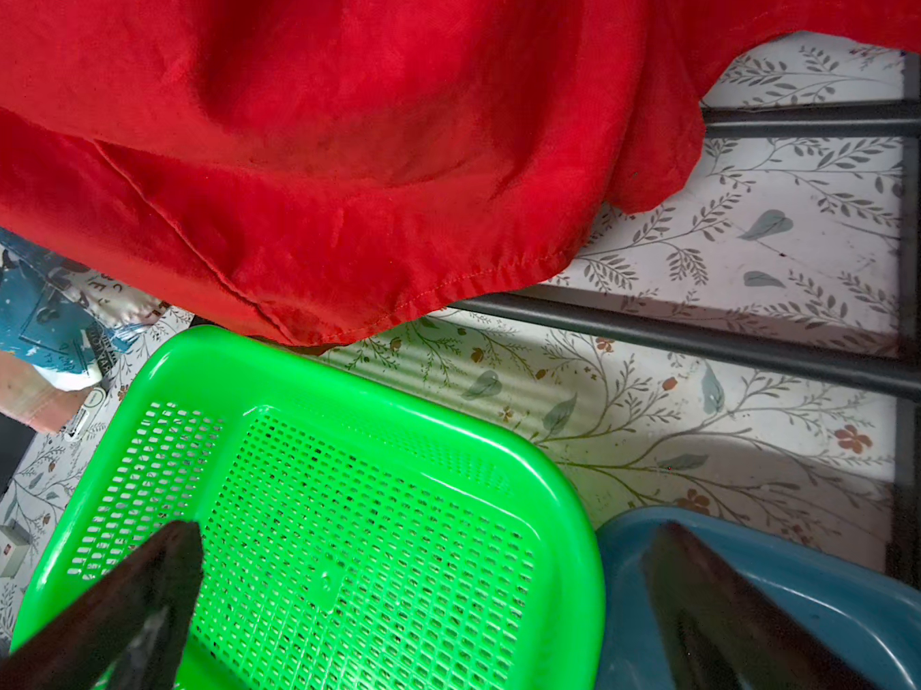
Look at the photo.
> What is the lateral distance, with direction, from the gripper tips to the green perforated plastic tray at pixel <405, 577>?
Left 1.8 cm.
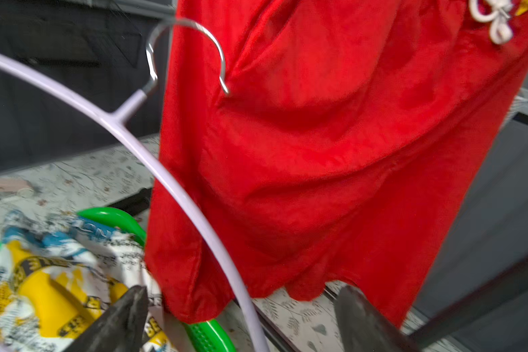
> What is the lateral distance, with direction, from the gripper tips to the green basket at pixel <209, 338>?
Left 5.2 cm.
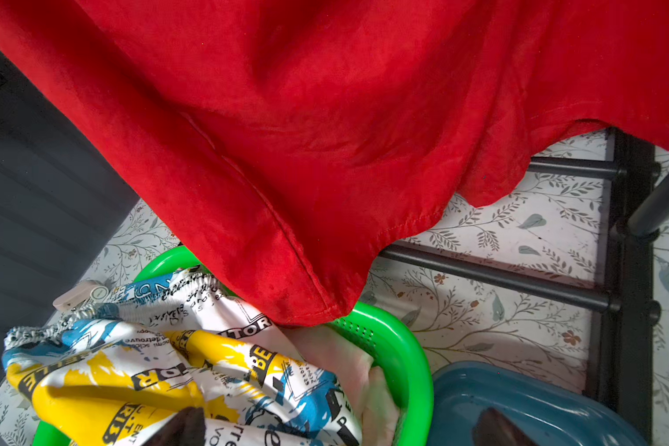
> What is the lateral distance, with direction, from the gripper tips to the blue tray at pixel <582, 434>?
Right 20.0 cm.
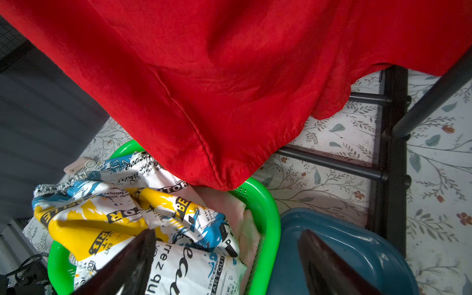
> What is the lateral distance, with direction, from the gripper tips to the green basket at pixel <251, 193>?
Right 3.4 cm.
